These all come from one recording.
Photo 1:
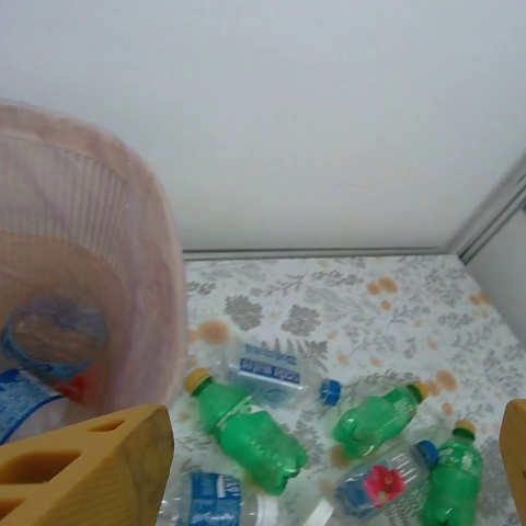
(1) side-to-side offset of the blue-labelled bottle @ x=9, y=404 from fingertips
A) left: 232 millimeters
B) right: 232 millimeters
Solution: A
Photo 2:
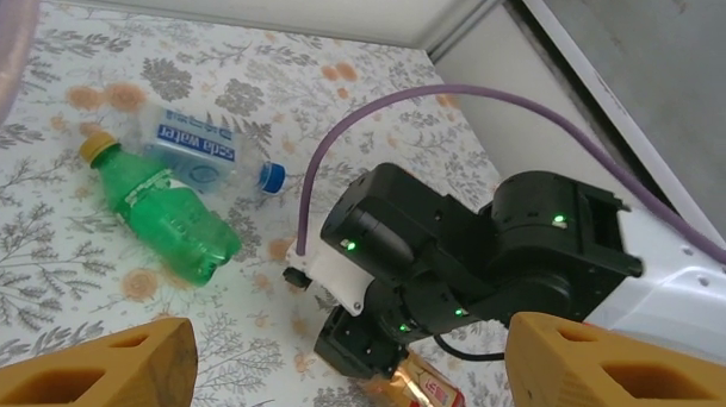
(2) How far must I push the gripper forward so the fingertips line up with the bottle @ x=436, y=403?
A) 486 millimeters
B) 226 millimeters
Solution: B
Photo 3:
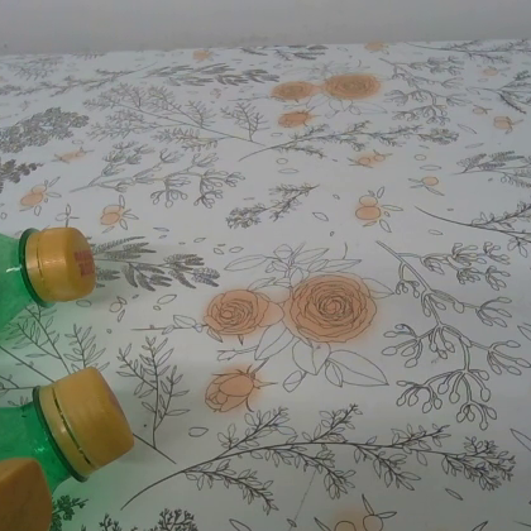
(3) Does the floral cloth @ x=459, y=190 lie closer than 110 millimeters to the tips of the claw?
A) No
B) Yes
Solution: A
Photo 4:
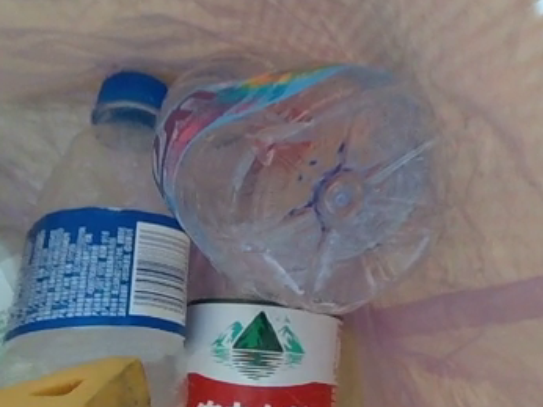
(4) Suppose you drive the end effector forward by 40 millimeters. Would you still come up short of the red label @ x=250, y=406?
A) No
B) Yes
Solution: B
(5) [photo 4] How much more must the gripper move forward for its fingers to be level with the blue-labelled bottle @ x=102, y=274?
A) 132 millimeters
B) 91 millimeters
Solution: B
